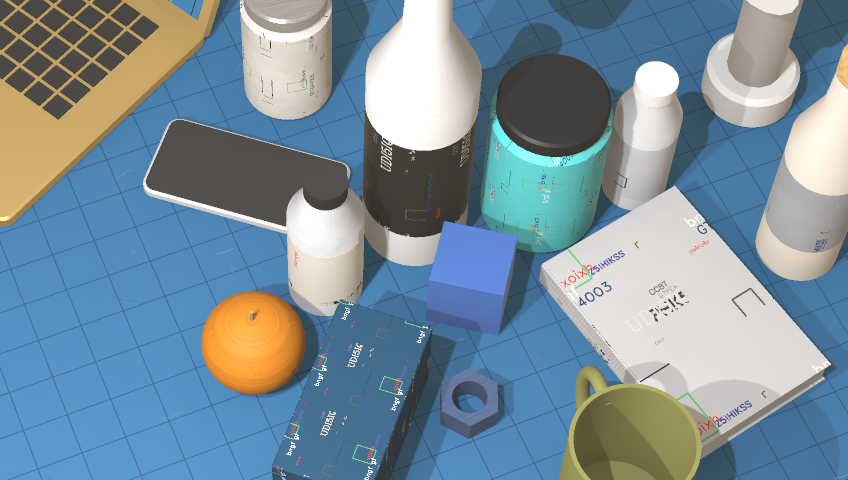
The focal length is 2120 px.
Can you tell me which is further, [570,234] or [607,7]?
[607,7]

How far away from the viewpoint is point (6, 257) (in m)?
1.516

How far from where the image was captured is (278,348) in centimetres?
142.2

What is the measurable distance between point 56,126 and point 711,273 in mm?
489

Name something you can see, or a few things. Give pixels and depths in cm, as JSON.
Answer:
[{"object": "jar", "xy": [546, 151], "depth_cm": 142.3}, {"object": "book", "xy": [684, 318], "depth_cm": 148.5}]

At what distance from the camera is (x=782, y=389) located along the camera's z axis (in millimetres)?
1459

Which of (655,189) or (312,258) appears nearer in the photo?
(312,258)

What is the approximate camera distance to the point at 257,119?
5.203 feet

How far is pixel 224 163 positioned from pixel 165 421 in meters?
0.209

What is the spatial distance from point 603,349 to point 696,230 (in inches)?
4.57

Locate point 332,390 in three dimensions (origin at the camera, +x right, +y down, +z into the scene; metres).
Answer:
(-0.060, 0.099, 1.390)

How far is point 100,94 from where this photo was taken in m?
1.578

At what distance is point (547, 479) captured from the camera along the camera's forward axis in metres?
1.443

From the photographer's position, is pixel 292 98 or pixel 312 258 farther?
pixel 292 98

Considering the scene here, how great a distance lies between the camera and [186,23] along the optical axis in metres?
1.613

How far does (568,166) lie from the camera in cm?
143.4

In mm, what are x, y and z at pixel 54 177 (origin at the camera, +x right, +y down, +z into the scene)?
(-268, -45, 1541)

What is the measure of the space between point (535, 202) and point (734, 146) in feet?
0.656
